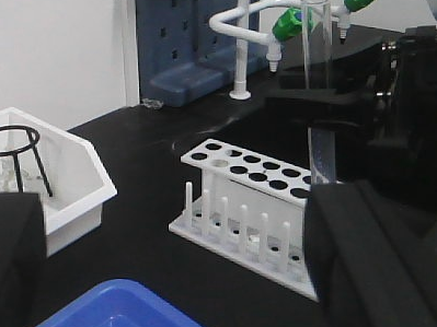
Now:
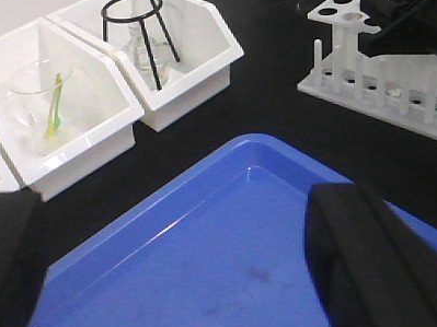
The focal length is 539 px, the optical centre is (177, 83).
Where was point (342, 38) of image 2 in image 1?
[210, 183]
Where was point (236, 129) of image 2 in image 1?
[102, 274]
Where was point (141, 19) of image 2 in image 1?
[16, 153]
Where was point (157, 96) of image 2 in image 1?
hidden
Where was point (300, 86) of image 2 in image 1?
[171, 227]
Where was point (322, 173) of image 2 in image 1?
[182, 323]
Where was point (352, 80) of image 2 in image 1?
[218, 223]
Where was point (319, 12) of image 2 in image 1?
[191, 156]
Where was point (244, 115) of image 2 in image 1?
[113, 257]
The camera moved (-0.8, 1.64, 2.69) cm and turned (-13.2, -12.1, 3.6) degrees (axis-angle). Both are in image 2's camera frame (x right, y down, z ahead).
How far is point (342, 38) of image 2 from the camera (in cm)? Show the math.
In image 1: (210, 183)
Lens distortion: small
Without the rotation = (210, 183) rotated by (13.2, 12.1, -3.6) degrees = (329, 53)
Parallax in y = 53 - 38 = 15 px
Pixels from centre = 53 - 83 = -30 px
Depth = (focal length * move down - pixels from centre * move ahead) / parallax = (539 * 1.64 - (-30) * 2.69) / 15 = (883.96 - (-80.7)) / 15 = 964.66 / 15 = 64.3 cm
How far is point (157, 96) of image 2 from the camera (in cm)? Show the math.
In image 1: hidden, so can't triangulate
Estimated depth: about 63.4 cm
